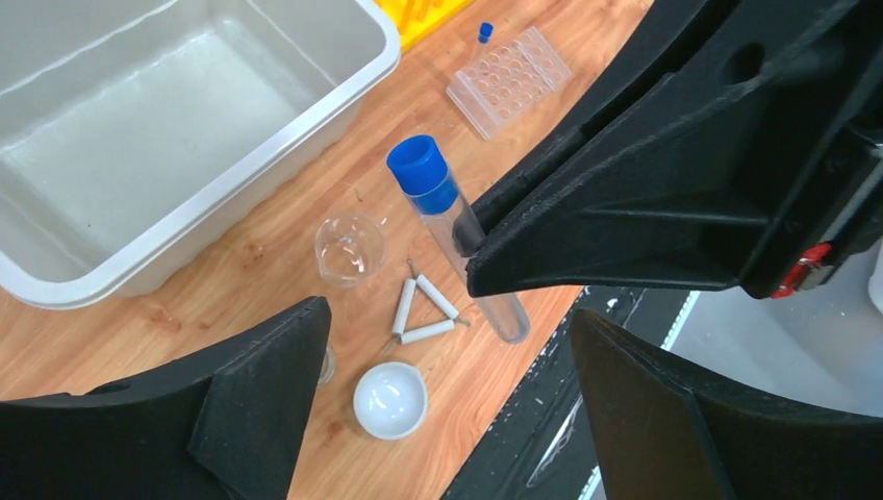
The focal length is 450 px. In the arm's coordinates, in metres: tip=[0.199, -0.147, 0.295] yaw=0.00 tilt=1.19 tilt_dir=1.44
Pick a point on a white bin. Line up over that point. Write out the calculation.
White bin: at (164, 94)
Where the gripper would land: (447, 310)
Offset right in the image ≈ -0.195 m
Offset up in the image ≈ 0.229 m
Image right, in the arm's axes = (cos(yaw), sin(yaw)) = (cos(0.00), sin(0.00)) = (1.000, 0.000)
Image up, in the arm's axes = (-sin(yaw), cos(yaw)) = (0.000, 1.000)
Move = offset right × image right + offset up × image up = -0.195 × (1.000, 0.000) + 0.229 × (0.000, 1.000) = (-0.195, 0.229) m
Target = tip + move = (0.199, -0.147) + (-0.195, 0.229) = (0.004, 0.082) m
Distance to move = √((-0.195)² + 0.229²) = 0.301 m
Lined up to begin with (within 0.02 m)? 0.301 ≥ 0.02, so no
